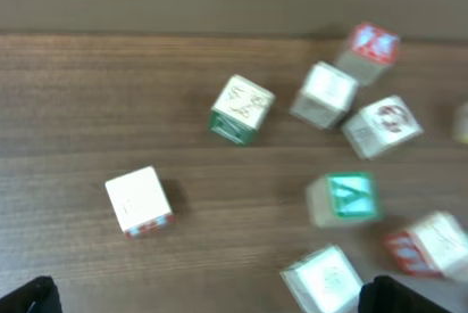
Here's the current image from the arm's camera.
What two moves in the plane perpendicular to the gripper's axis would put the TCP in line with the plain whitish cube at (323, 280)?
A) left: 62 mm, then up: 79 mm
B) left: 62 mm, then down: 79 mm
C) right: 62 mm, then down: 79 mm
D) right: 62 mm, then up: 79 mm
C
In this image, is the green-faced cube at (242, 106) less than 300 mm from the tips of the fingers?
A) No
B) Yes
B
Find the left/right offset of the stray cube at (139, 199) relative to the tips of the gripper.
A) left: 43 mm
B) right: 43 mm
A
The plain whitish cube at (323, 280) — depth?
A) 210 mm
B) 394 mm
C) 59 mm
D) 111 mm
A
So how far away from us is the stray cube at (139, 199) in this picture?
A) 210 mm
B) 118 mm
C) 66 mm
A
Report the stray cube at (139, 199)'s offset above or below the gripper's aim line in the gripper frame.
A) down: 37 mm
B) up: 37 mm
A
